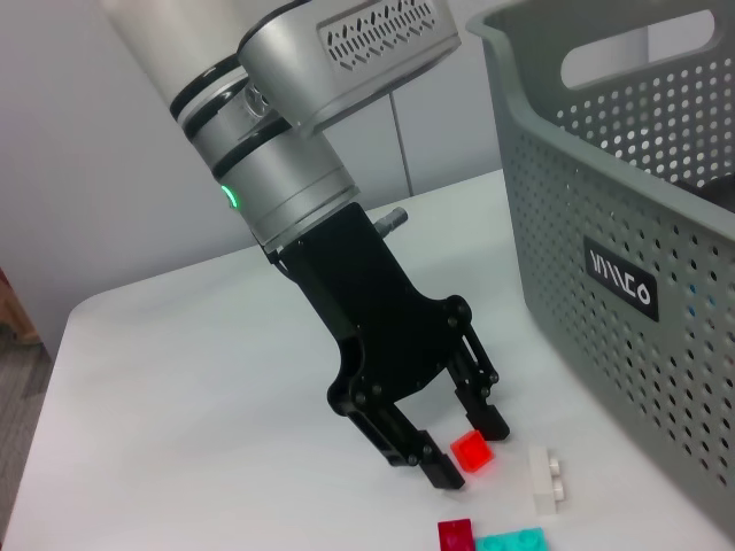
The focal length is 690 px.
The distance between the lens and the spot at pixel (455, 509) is 35.3 cm.
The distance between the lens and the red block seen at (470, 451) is 36.8 cm.
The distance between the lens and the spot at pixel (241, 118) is 30.1 cm.
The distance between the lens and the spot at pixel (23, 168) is 62.2 cm.
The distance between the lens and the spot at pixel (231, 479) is 40.9 cm.
